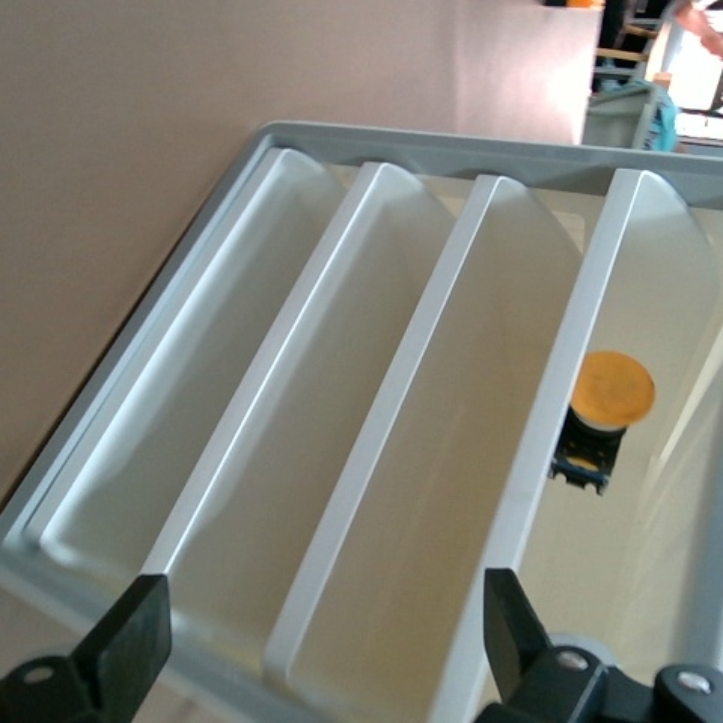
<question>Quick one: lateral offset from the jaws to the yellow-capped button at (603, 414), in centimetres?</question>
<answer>Right by 11.2 centimeters</answer>
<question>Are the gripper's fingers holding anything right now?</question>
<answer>No, they're empty.</answer>
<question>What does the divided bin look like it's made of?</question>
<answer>It seems to be made of molded plastic.</answer>
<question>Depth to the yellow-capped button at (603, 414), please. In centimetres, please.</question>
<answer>24.9 centimeters</answer>
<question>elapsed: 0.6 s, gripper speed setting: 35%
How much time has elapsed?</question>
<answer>0.6 seconds.</answer>
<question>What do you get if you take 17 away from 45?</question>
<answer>Taking 17 away from 45 leaves 28.</answer>
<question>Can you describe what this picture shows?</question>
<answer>A pale grey bin with long divided compartments sits on a smooth surface, with a small part with a round orange-yellow top in one compartment and black gripper fingers at the bottom edge.</answer>
